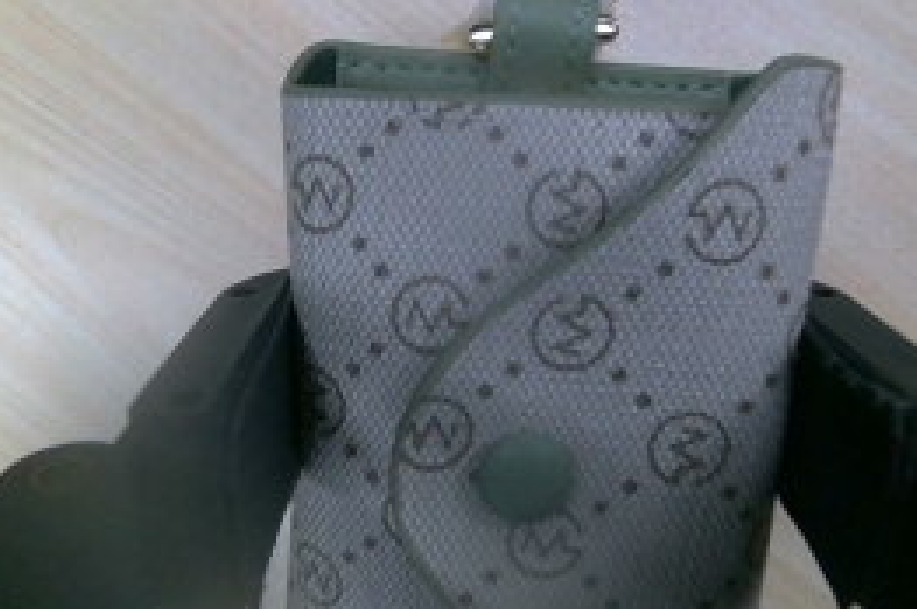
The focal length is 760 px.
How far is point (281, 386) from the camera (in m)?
0.084
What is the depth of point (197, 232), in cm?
16.3
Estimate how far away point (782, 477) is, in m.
0.088
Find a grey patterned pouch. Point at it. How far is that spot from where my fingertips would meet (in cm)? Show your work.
Where the fingertips would meet: at (513, 320), depth: about 11.2 cm
Grey patterned pouch: at (554, 204), depth: about 7.7 cm
Forward = object depth - fingertip depth = 7.7 - 11.2 = -3.5 cm
Right of the fingertips: about 0.1 cm
Down from the fingertips: about -1.4 cm
Distance = sqrt(forward^2 + right^2 + down^2) = sqrt((-3.5)^2 + 0.1^2 + (-1.4)^2) = 3.8 cm
